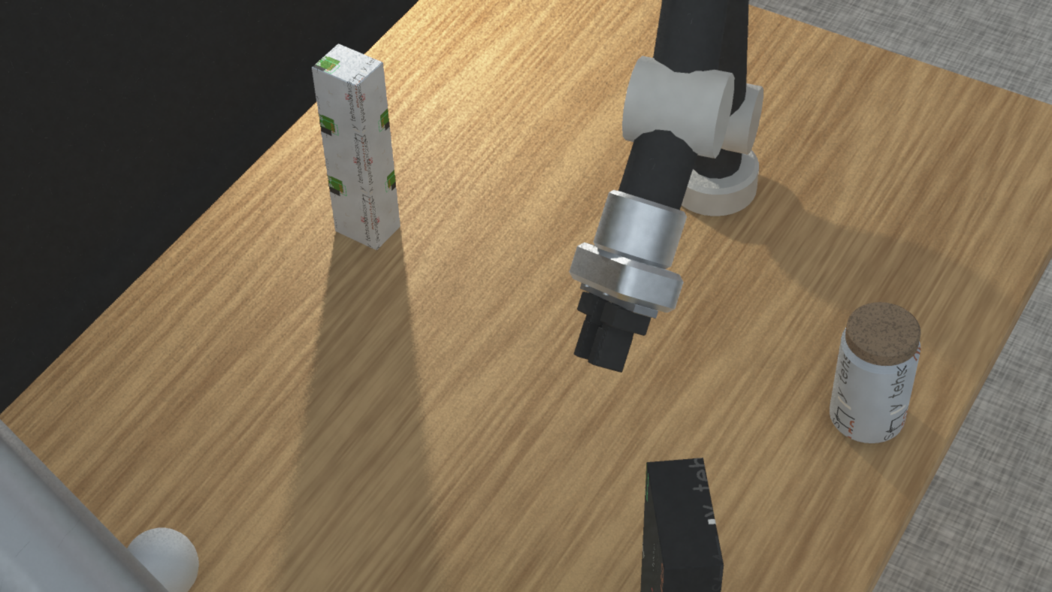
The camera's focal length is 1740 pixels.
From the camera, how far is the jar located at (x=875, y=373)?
It's about 1.35 metres away.
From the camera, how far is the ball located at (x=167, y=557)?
It's about 1.29 metres away.
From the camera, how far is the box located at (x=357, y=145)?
It's about 1.49 metres away.
